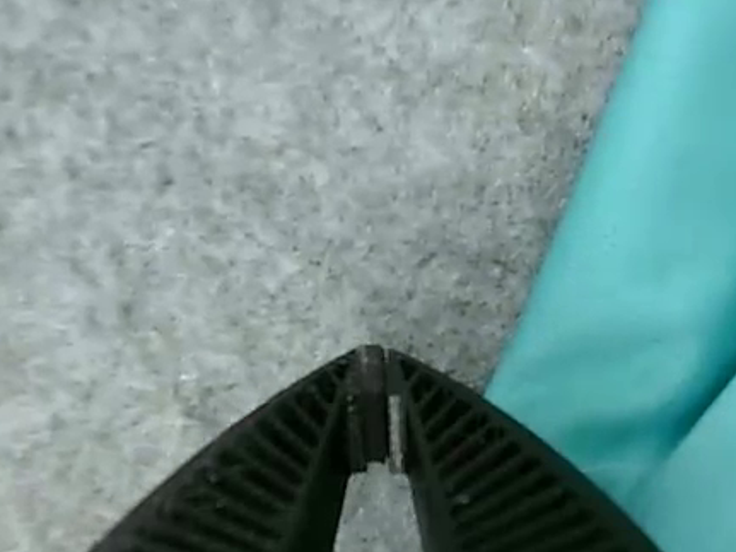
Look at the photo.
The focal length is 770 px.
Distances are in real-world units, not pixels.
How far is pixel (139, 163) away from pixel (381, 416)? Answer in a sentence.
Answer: I get 5.4 centimetres.
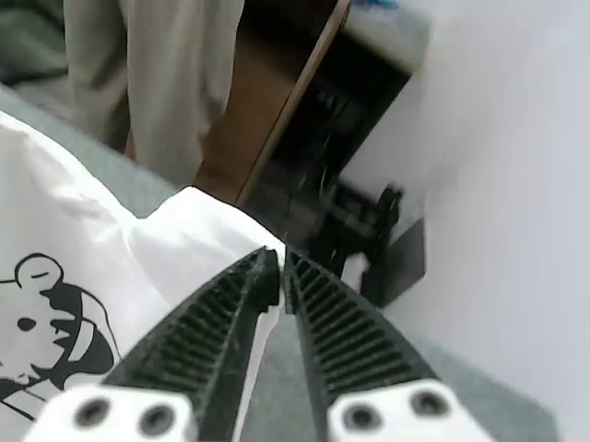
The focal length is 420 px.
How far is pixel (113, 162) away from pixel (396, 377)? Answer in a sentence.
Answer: I get 56.1 centimetres.
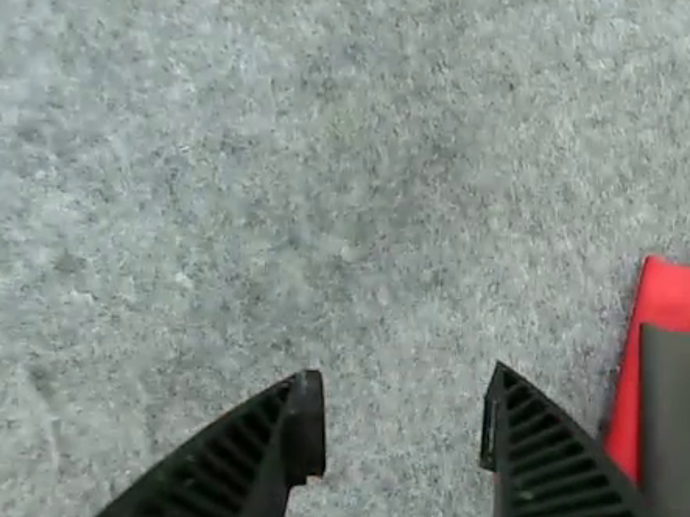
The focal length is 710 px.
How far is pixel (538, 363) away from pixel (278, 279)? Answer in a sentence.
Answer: I get 9.8 centimetres.
